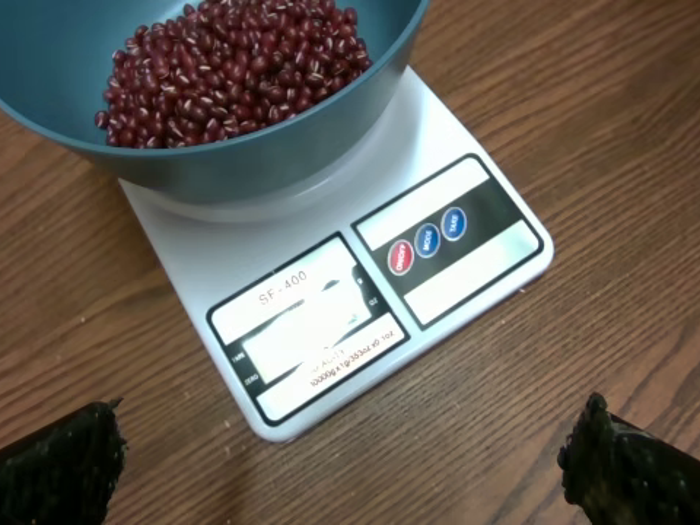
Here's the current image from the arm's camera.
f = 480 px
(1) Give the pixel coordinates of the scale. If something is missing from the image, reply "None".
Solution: 374,292
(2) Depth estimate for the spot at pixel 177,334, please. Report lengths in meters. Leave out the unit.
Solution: 0.219
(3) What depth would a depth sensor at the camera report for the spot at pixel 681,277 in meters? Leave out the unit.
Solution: 0.214
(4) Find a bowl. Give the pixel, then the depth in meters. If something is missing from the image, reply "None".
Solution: 59,101, 0.189 m
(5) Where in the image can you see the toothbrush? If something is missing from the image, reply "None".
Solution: None
